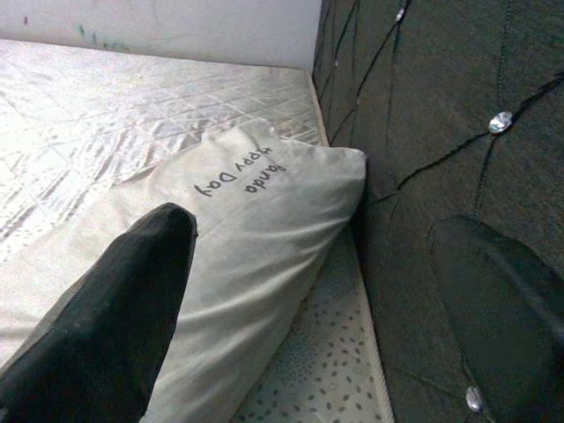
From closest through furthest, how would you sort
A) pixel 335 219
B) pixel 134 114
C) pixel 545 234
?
pixel 545 234
pixel 335 219
pixel 134 114

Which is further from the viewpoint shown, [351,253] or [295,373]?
[351,253]

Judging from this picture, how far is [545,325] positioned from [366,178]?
534mm

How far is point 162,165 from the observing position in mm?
538

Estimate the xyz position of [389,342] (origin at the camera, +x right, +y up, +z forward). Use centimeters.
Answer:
(13.0, -16.6, 44.5)

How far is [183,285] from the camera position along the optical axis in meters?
0.092

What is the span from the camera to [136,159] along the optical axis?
2.565 ft

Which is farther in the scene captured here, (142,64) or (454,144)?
(142,64)

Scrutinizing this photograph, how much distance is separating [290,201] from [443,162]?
19.9 centimetres

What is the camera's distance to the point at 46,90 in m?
0.987

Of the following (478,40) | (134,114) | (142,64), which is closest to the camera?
(478,40)

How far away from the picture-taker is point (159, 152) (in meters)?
0.810

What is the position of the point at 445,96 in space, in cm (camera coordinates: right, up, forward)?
(16.0, 11.1, 35.5)

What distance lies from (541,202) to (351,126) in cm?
50.0

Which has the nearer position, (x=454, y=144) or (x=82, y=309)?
(x=82, y=309)

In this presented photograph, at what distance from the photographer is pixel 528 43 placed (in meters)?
0.252

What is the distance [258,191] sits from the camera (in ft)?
1.534

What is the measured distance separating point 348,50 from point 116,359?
31.50 inches

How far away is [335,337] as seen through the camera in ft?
1.589

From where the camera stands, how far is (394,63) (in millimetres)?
495

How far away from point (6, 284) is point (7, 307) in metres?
0.039

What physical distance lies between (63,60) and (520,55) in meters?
1.320

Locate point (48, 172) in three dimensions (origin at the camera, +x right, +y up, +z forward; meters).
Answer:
(-0.473, 0.072, 0.715)
